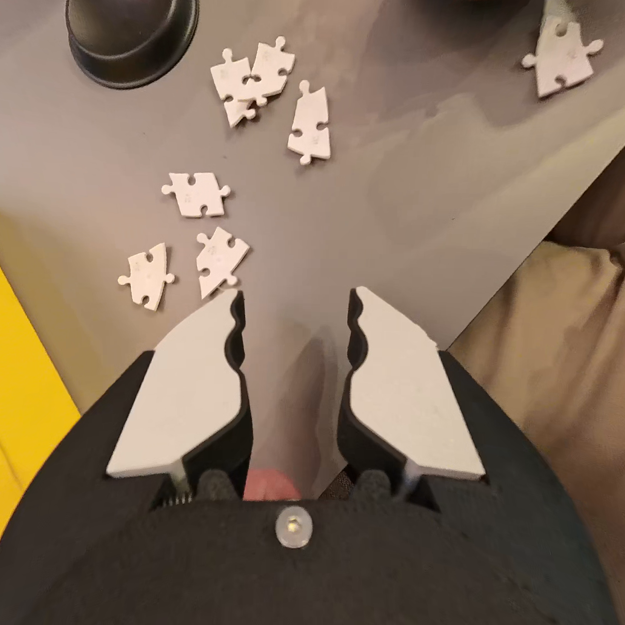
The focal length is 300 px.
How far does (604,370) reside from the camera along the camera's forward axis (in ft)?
0.54

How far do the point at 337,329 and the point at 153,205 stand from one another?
0.14 metres

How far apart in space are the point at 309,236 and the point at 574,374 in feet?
0.53

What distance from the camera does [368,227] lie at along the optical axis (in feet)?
0.56

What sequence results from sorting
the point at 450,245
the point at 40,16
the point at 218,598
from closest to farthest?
the point at 218,598
the point at 450,245
the point at 40,16

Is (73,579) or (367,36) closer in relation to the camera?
(73,579)

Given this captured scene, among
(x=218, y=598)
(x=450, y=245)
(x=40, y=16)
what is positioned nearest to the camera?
(x=218, y=598)

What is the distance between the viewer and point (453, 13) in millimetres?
173

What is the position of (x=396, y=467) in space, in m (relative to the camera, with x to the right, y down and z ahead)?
(0.017, 0.032, 0.064)

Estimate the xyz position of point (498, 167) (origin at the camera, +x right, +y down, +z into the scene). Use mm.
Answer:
(96, -76, 166)

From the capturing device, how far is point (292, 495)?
0.16 m

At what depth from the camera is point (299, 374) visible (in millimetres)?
169

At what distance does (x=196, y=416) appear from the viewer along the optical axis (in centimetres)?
6.9

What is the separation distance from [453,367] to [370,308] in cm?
3.5

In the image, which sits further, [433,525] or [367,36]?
[367,36]

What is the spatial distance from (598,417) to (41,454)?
10.85 inches

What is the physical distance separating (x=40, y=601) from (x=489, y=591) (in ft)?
0.20

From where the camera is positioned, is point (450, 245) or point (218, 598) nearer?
point (218, 598)

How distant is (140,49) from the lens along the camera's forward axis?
0.18m

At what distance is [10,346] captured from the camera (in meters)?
0.16

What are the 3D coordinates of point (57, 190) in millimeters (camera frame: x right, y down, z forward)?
(-169, -80, 192)

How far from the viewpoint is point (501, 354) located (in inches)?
7.35

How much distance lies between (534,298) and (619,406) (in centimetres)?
7.0
